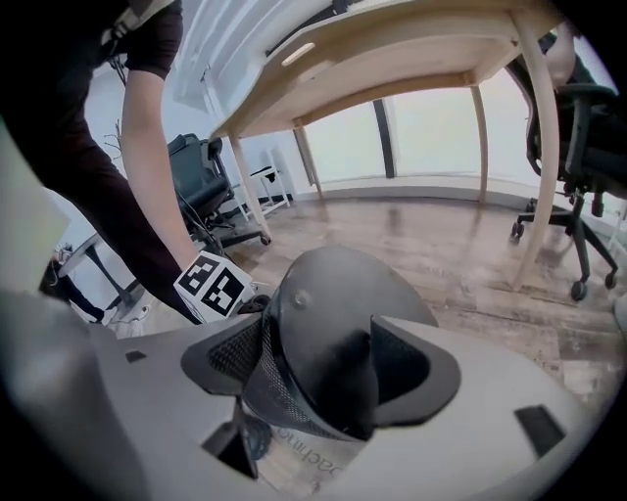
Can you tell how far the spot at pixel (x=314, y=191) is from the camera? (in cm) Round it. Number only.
140
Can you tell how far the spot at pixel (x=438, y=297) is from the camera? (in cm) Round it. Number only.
35
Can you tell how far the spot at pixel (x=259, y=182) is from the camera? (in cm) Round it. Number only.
167
